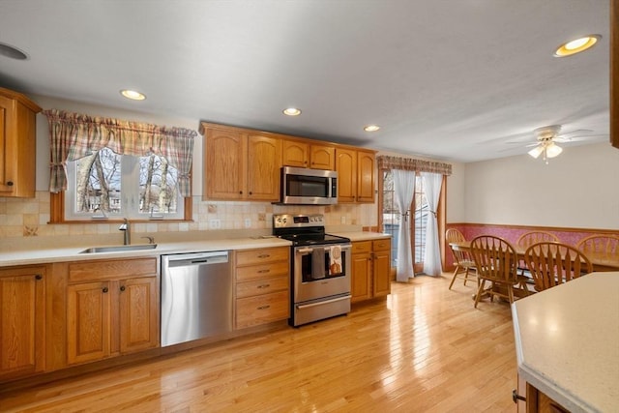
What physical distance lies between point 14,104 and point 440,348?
3.94 m

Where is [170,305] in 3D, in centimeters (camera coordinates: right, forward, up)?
(-119, 222, -85)

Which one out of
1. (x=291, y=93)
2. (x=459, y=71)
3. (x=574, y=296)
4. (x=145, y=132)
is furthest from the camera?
(x=145, y=132)

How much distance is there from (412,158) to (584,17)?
3.42 meters

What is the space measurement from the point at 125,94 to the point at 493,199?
19.1 feet

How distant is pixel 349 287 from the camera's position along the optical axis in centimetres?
311

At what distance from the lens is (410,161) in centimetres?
443

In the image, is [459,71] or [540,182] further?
[540,182]

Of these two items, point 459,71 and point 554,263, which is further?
point 554,263

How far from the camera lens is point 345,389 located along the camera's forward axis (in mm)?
1817

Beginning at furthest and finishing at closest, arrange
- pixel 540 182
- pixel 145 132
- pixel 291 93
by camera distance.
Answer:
pixel 540 182, pixel 145 132, pixel 291 93

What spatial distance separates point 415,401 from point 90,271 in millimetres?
2499

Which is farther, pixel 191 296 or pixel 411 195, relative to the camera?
pixel 411 195

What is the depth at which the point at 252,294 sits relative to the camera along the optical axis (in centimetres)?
256

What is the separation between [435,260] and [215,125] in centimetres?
428

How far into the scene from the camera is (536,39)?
142 centimetres

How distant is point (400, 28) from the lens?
135 centimetres

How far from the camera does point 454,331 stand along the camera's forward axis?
8.73 feet

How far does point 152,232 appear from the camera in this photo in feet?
8.58

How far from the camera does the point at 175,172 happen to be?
2.77 meters

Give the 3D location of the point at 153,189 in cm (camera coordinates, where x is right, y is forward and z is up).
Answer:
(-162, 267, 18)

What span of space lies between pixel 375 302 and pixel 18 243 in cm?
372

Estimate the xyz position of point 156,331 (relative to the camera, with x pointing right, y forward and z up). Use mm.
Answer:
(-1281, 2158, -1043)
